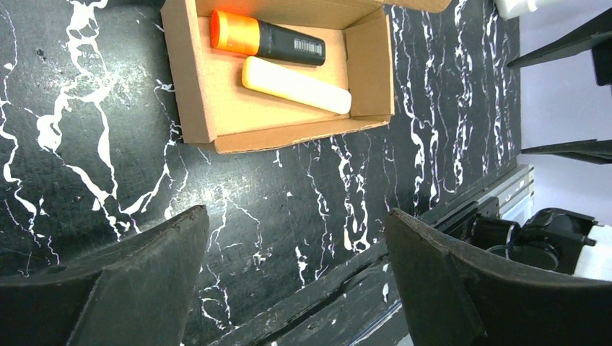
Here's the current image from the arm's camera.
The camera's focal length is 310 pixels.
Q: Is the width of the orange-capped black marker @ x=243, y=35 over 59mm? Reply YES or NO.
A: NO
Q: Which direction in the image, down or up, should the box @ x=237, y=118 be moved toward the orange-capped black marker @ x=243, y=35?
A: up
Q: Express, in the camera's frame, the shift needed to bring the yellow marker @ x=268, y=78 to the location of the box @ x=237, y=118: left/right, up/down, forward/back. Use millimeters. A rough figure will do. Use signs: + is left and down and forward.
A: +26, +30, +4
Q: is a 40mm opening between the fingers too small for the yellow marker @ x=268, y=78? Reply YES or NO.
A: NO
